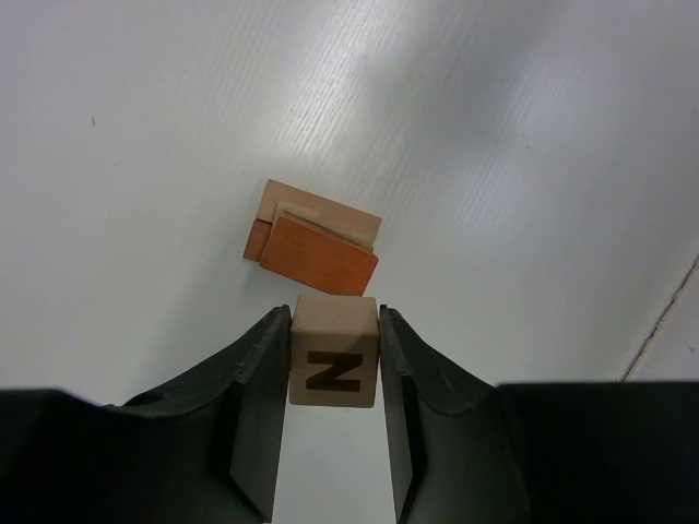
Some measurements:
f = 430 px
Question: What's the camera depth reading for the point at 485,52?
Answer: around 324 mm

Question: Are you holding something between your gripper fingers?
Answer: Yes, you are.

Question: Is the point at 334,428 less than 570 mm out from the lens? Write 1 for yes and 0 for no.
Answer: 1

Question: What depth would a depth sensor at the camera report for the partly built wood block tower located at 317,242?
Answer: around 232 mm

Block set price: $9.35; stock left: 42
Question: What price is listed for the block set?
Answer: $9.35

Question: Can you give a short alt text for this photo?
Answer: A black gripper holds a lettered wooden block near a small stack of wooden blocks on a white surface.

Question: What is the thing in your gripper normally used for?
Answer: Playing, stacking or learning letters

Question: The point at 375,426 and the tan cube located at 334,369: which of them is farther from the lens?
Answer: the point at 375,426

